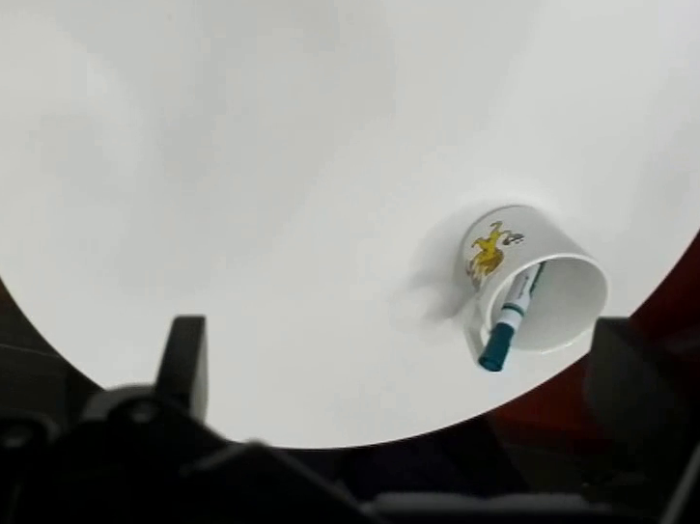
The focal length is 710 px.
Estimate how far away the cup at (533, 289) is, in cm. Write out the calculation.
Real size ≈ 11.2 cm
Edge pixels: (533, 208), (533, 351)
Apparent size = 351 − 208 = 143 px
Distance from the camera = focal length × real size / apparent size = 710 × 11.2 / 143 = 55.6 cm
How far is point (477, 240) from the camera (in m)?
0.56
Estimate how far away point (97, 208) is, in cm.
54.5
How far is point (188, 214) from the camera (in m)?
0.56
